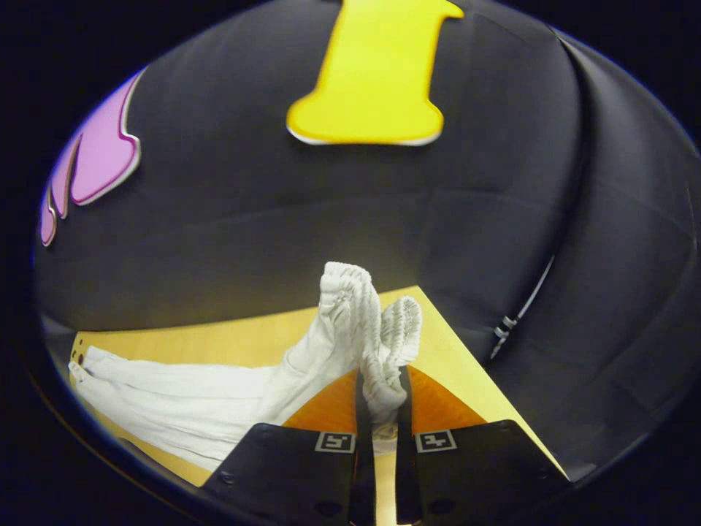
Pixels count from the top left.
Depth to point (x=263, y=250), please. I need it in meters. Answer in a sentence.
From where the picture was taken, point (x=263, y=250) is about 0.286 meters away.
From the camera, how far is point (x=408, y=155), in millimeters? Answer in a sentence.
The camera sees point (x=408, y=155) at a depth of 235 millimeters.
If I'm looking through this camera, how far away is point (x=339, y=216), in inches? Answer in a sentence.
In this image, the depth of point (x=339, y=216) is roughly 11.0 inches.
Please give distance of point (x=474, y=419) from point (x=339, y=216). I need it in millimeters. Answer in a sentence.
From point (x=474, y=419) to point (x=339, y=216) it is 262 millimeters.
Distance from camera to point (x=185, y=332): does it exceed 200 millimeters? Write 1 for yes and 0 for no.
1
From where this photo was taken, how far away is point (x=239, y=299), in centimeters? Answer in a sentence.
Point (x=239, y=299) appears at a camera distance of 34.1 centimeters.
